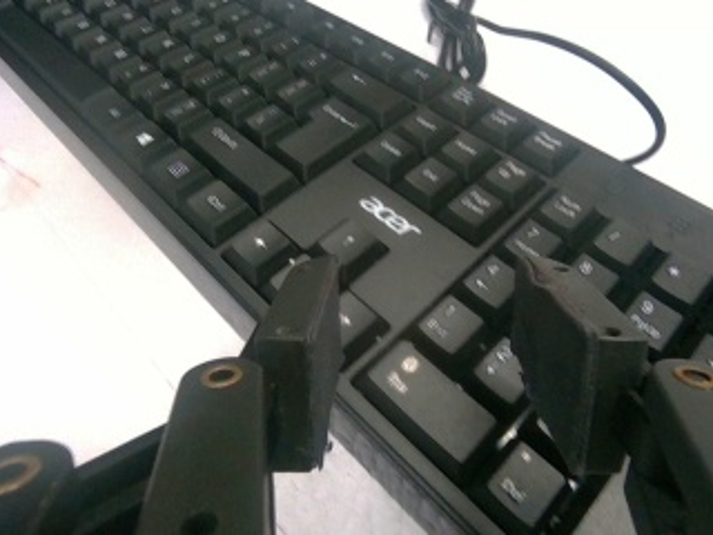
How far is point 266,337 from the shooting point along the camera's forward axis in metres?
0.073

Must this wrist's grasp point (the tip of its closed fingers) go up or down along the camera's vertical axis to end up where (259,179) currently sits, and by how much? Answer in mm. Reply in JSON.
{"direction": "up", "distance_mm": 36}

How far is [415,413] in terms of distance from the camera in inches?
4.61

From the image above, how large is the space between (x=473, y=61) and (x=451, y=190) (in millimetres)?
84

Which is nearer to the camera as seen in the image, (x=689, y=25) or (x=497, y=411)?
(x=497, y=411)

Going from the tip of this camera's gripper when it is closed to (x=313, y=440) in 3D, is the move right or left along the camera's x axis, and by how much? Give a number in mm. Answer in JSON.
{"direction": "left", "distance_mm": 22}

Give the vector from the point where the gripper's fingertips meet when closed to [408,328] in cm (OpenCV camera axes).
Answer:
(-0.1, 1.1, 2.2)

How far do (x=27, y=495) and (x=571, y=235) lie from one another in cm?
14.0

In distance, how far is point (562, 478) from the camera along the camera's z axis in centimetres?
10.6

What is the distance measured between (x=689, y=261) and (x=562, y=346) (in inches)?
3.48

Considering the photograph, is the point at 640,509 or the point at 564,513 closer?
the point at 640,509

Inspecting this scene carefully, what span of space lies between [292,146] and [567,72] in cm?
14.8

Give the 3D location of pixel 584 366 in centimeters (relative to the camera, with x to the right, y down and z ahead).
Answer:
(3.4, 1.5, 6.9)

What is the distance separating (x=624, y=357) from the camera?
68mm

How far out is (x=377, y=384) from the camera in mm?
122

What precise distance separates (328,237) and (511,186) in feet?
0.203

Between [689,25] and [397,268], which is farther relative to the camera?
[689,25]

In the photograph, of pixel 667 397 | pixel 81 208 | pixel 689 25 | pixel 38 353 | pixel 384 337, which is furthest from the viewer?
pixel 689 25

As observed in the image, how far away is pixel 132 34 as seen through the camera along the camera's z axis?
22.9 centimetres

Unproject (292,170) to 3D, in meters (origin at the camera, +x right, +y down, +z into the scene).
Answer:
(-0.022, -0.034, 0.174)

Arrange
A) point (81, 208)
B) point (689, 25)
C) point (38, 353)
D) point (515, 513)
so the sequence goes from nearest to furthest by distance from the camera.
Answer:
1. point (515, 513)
2. point (38, 353)
3. point (81, 208)
4. point (689, 25)

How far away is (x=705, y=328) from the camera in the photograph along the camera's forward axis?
126 mm

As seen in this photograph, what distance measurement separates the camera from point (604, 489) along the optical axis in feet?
0.343

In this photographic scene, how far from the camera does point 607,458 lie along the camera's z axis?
72 millimetres

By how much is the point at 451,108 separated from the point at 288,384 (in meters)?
0.142

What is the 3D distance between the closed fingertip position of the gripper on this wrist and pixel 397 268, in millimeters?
35

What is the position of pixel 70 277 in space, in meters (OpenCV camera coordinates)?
(-0.098, 0.003, 0.172)
